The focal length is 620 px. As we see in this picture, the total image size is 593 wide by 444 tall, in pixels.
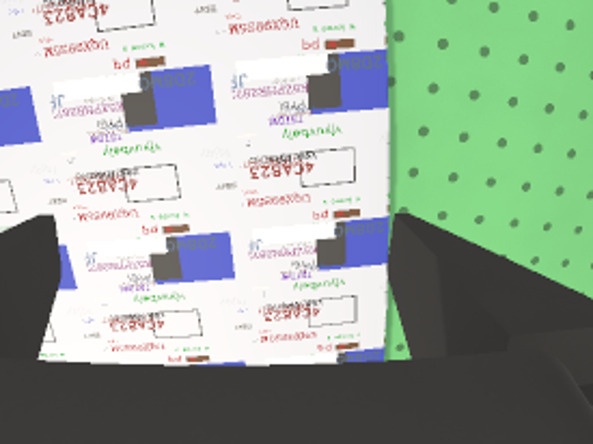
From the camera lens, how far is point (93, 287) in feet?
0.825

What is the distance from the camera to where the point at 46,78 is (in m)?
0.208

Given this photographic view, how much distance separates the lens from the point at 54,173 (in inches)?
8.88

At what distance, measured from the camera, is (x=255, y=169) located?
0.232 metres

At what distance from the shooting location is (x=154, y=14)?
20.1 cm

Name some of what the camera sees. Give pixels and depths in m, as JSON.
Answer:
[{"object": "book", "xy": [182, 106], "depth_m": 0.218}]

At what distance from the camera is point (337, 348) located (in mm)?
277
